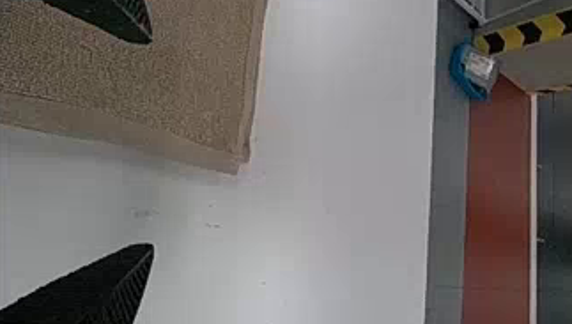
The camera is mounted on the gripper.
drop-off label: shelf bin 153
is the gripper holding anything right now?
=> no, the gripper's fingers are open with nothing between them.
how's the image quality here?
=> it's a bit soft and low-res, but bright enough to make things out.
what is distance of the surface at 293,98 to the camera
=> approx. 0.337 metres
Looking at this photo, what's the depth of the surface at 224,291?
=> approx. 0.289 metres
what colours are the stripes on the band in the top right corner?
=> yellow and black
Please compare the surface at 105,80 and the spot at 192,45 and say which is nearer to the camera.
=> the surface at 105,80
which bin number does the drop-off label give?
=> the label says bin 153.
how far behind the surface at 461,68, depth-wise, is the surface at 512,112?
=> approx. 0.486 metres
